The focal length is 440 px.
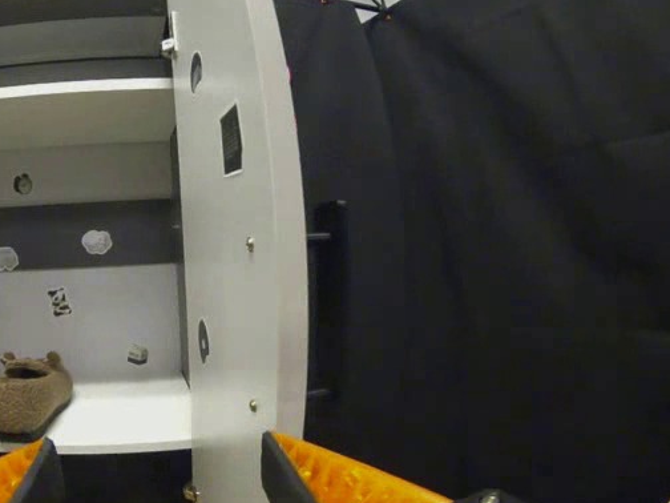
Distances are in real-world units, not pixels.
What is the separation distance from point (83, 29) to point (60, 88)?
19.8cm

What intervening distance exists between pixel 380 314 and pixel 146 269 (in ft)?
1.854

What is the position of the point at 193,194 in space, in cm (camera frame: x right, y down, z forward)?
(-12.4, -5.7, 35.5)

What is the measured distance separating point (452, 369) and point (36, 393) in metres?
0.868

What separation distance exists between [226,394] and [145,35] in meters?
0.608

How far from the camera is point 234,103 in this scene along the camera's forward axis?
0.222 metres

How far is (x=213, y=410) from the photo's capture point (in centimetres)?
31.4

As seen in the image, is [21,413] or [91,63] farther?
[91,63]

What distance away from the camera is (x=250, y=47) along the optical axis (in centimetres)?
18.8

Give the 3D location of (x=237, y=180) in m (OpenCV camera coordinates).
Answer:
(-0.054, -0.045, 0.229)

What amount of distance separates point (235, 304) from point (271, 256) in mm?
72

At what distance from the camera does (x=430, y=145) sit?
3.302 ft

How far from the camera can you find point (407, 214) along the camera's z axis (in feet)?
3.512

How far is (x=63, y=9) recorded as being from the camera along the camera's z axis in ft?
1.298

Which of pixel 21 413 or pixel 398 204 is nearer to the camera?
pixel 21 413

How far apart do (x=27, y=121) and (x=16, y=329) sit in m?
0.397

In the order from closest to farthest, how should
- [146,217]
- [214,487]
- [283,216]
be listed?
[283,216]
[214,487]
[146,217]

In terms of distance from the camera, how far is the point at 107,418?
437 millimetres

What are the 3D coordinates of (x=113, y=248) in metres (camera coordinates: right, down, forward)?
(-0.360, -0.005, 0.622)

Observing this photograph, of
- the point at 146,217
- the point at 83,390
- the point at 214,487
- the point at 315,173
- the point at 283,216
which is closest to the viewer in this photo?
the point at 283,216

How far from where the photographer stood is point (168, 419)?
461mm

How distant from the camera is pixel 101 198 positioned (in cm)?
61.0

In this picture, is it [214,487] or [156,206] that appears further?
[156,206]
